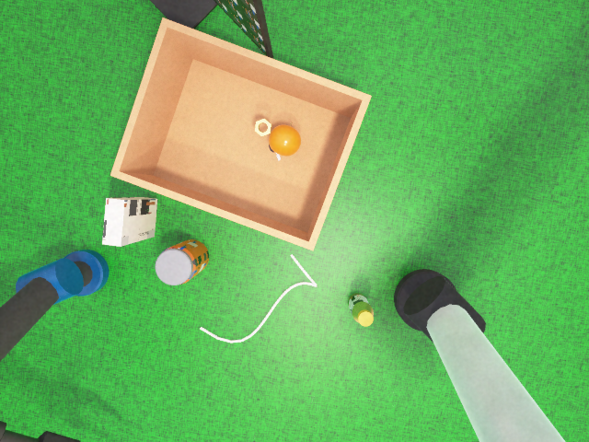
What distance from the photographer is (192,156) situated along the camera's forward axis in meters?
0.881

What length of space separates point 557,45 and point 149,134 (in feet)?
2.935

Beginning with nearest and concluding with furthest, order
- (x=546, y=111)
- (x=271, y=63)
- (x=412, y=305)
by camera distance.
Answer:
1. (x=271, y=63)
2. (x=412, y=305)
3. (x=546, y=111)

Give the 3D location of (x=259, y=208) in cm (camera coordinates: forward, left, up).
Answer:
(88.7, 8.1, 2.8)

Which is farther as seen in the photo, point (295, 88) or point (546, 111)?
point (546, 111)

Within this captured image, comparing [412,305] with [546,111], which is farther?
[546,111]

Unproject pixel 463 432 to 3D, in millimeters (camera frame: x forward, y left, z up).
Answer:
(918, -397, -497)

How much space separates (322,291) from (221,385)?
12.92 inches

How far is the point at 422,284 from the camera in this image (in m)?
0.807

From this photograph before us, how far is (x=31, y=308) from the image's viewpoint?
0.663 m

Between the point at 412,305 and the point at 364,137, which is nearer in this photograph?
the point at 412,305

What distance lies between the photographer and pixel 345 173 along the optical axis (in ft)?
2.888

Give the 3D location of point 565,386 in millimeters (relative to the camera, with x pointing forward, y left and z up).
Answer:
(905, -629, -383)

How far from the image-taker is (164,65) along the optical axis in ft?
2.438

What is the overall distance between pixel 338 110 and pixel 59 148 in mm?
636

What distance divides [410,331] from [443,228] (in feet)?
0.811

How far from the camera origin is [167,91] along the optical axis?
2.626 ft

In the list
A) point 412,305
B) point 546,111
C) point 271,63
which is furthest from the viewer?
point 546,111

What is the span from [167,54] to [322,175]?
397mm

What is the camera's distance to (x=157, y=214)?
2.936ft

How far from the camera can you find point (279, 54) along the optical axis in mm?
865

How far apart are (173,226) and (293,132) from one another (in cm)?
34.9

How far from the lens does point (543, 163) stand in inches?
34.27
